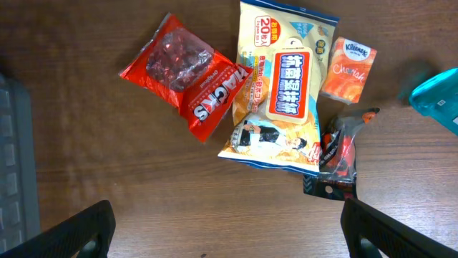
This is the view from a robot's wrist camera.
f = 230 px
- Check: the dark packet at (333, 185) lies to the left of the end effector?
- nope
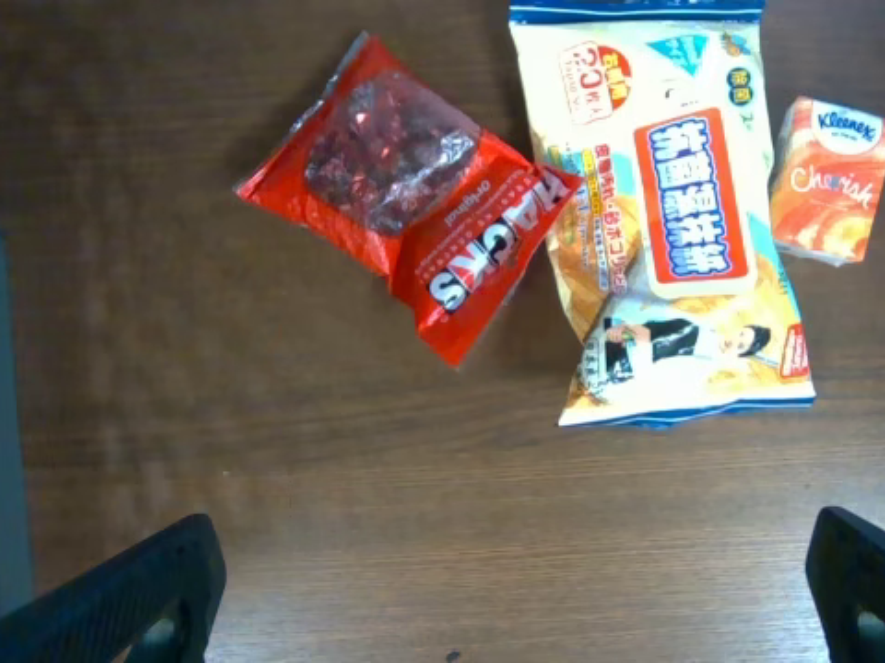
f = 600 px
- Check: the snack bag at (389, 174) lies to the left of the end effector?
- yep
